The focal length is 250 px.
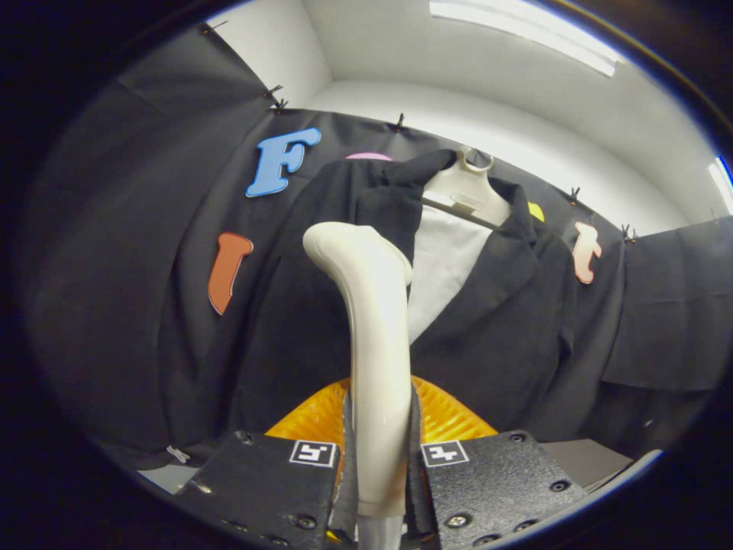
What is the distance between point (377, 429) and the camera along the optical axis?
0.298 ft

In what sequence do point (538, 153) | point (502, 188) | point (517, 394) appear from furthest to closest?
point (538, 153) → point (502, 188) → point (517, 394)

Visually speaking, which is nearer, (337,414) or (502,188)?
(337,414)

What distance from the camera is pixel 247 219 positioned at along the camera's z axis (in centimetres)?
76.4

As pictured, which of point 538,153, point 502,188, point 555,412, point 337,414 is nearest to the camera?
point 337,414

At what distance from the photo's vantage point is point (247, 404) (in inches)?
8.01

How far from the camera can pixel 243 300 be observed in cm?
25.0

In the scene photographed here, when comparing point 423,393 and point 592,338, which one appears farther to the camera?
point 592,338

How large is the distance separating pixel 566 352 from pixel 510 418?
122mm

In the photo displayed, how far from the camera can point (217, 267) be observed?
74.5 cm

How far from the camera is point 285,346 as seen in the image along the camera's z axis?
0.725 ft

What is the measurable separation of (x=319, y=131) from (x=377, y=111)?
1.704 ft

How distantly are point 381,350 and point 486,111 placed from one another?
167.1 cm

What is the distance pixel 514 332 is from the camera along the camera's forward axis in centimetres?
22.8

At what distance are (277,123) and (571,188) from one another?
1393 millimetres

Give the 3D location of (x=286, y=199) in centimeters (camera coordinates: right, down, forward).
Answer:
(-26.6, -28.5, 76.5)

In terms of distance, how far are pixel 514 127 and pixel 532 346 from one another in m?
1.514

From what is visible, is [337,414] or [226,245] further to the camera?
[226,245]

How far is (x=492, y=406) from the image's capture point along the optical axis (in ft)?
0.666

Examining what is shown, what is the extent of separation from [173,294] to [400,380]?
3.063 feet

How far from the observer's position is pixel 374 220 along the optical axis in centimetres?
25.7

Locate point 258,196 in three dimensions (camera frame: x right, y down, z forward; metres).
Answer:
(-0.379, -0.313, 0.777)

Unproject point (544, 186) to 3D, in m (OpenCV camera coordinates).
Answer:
(0.699, -0.418, 0.753)
